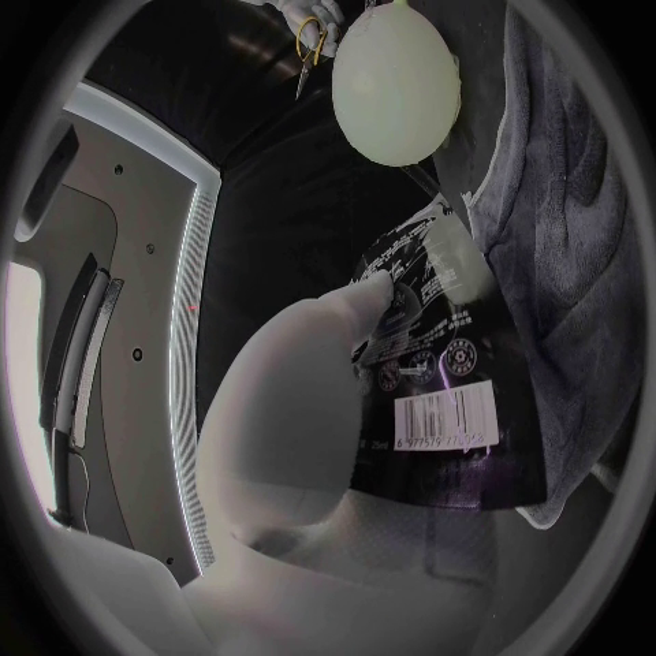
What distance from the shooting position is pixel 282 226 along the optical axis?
0.903 metres

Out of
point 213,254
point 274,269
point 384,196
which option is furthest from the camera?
point 213,254

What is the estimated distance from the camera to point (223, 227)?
116.4cm

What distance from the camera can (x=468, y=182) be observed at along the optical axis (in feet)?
0.625

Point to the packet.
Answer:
(435,397)

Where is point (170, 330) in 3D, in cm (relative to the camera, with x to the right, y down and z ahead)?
(-115.9, 2.7, 105.4)

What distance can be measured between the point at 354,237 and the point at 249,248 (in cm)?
64.4

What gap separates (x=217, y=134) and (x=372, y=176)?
1154 mm

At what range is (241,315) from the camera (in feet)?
3.215

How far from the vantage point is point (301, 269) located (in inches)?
32.48

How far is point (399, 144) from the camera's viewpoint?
174mm

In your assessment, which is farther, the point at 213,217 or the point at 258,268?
the point at 213,217

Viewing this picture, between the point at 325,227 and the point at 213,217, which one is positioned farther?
the point at 213,217

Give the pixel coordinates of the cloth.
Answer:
[569,233]

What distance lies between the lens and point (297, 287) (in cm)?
82.7

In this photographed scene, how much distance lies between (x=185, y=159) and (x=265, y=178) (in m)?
0.691

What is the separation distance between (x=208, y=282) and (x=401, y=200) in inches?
51.23

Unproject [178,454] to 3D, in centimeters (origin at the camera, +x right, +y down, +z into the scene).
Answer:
(-117.6, 80.2, 102.1)

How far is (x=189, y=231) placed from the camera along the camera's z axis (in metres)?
1.103
